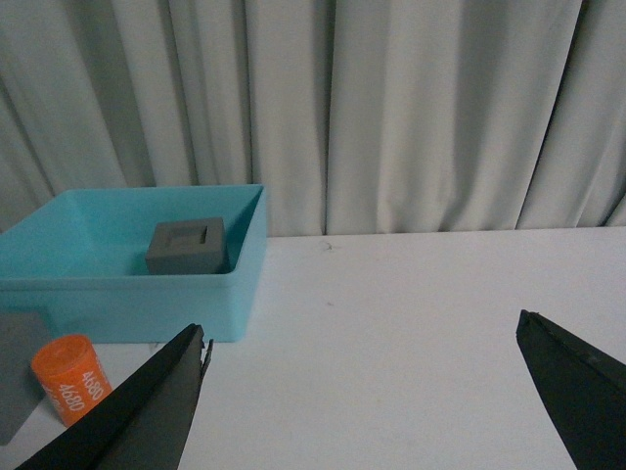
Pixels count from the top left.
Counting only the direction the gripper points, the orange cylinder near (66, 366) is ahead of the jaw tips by 0.159 m.
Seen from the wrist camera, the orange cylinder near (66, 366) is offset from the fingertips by 0.224 m left.
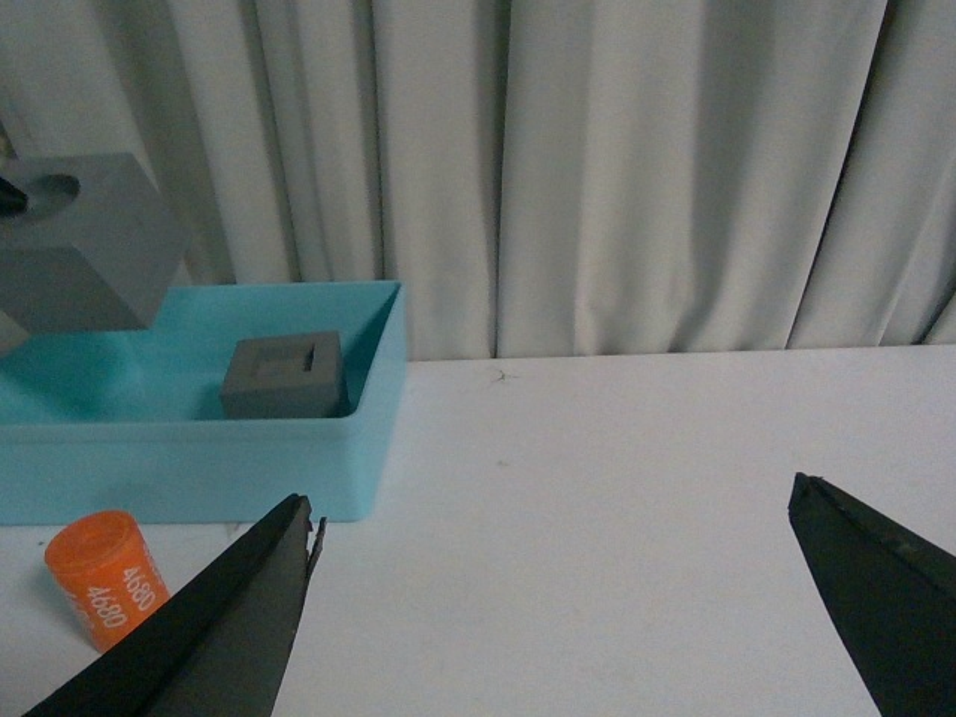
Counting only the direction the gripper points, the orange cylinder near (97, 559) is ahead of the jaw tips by 0.157 m.
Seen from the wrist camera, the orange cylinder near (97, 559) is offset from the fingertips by 0.224 m left.
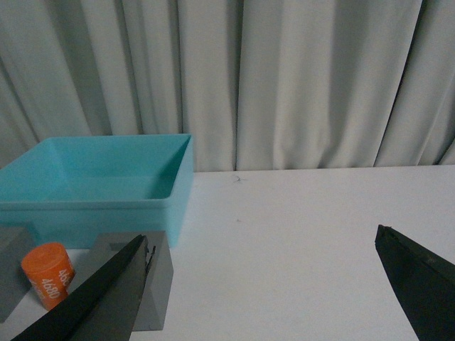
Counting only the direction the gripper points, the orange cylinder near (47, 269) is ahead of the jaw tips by 0.155 m.
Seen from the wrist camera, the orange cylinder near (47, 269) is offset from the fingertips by 0.223 m left.
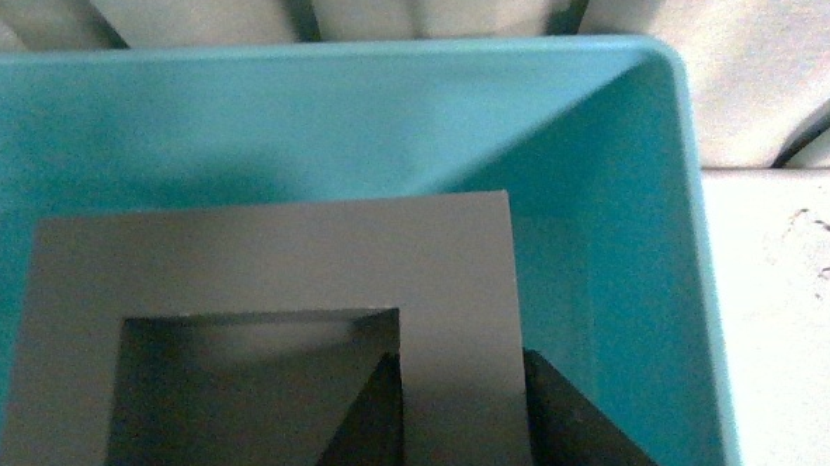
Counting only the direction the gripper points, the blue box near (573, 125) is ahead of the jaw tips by 0.104 m.
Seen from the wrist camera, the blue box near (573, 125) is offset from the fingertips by 0.053 m right.
